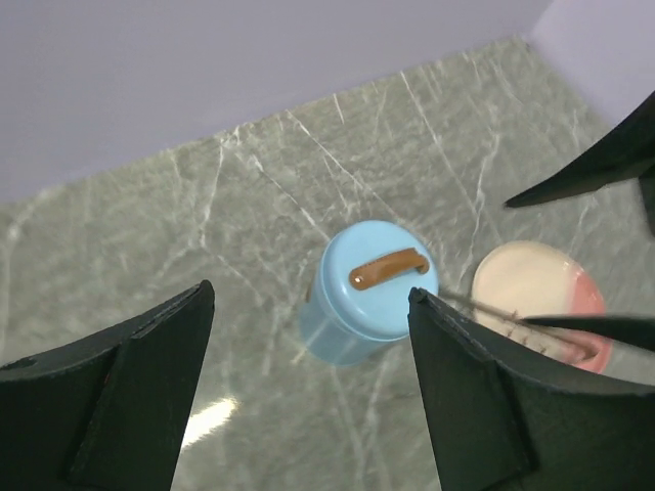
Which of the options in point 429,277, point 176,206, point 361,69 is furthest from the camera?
point 361,69

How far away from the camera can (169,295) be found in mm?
474

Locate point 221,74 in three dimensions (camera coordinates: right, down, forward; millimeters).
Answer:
(-134, -224, 512)

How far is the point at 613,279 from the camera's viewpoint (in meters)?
0.613

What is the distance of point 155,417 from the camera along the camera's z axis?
10.1cm

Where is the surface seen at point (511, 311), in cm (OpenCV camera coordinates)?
(25.3, 8.7, 54.5)

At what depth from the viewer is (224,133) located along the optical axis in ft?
1.936

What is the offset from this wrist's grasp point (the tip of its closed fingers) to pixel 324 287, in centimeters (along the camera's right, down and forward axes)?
(0.5, 1.6, 19.3)

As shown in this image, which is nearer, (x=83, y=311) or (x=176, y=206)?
(x=83, y=311)

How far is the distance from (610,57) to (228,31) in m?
0.740

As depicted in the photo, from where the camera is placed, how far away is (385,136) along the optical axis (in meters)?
0.648

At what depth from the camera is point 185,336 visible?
122 mm

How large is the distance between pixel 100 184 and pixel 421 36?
0.559 meters

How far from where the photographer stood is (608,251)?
63.7 centimetres

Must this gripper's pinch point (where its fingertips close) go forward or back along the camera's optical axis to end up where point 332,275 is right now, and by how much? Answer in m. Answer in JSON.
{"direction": "forward", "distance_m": 0.192}

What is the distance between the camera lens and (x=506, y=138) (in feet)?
2.306

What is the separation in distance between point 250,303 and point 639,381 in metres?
0.539

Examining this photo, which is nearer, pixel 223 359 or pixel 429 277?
pixel 429 277

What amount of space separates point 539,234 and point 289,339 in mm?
426

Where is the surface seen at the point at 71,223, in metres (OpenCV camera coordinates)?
(-0.313, -0.030, 0.488)

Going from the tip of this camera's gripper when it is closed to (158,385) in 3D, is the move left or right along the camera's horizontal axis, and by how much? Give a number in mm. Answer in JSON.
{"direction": "left", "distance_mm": 37}

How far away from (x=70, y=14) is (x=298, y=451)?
19.06 inches

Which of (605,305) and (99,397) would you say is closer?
(99,397)

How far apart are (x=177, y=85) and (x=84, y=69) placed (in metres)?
0.104

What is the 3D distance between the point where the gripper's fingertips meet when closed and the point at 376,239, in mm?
224

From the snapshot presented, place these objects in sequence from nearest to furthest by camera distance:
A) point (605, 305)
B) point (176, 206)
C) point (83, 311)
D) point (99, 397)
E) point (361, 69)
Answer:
point (99, 397) < point (83, 311) < point (176, 206) < point (605, 305) < point (361, 69)

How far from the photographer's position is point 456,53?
2.565 feet
